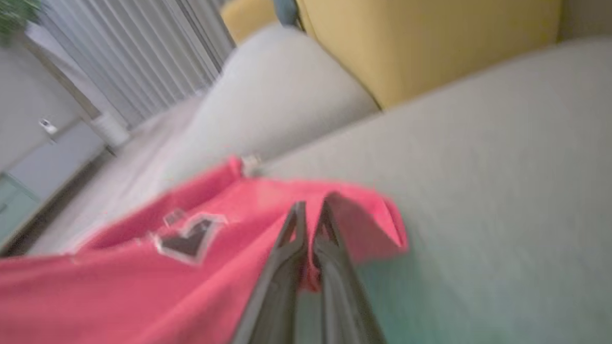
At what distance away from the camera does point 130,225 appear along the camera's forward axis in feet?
0.885

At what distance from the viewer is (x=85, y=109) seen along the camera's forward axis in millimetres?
2820

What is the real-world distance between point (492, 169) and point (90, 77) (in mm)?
4458

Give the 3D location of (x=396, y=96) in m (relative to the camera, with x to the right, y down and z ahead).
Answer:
(0.171, -0.142, 0.491)

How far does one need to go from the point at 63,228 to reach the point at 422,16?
7.843ft

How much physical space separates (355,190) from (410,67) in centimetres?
33.4

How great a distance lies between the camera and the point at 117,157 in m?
2.663

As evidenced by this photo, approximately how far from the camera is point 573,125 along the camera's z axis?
0.661 ft

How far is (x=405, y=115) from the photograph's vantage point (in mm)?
321

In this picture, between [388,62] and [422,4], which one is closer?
[422,4]

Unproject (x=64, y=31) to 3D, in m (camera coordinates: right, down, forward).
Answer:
(-2.896, -1.684, 3.023)

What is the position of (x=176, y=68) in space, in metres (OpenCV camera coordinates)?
(-1.680, -1.341, 3.373)

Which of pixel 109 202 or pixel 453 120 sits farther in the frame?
pixel 109 202

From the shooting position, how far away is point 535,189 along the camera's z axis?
0.172 meters

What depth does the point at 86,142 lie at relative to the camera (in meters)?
2.489

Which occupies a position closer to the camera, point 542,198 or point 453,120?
point 542,198

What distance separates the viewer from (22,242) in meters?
1.838

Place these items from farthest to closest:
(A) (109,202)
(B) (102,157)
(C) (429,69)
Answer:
(B) (102,157), (A) (109,202), (C) (429,69)

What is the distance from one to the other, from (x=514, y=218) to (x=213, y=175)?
281 millimetres

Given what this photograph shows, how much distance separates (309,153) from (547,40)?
1.505 ft

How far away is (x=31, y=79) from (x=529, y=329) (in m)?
3.942

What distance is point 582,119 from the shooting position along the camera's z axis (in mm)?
202

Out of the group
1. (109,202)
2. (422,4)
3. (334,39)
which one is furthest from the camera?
(109,202)
